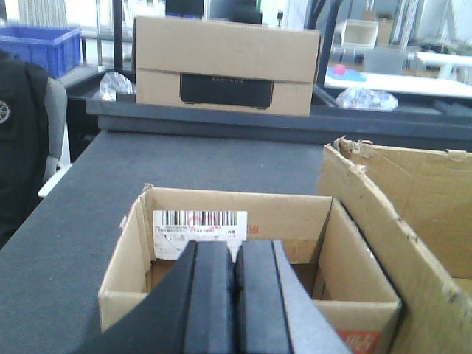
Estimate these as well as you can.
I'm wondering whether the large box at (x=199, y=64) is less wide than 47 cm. Yes.
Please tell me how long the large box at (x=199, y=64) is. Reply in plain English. Somewhere around 45.8 cm.
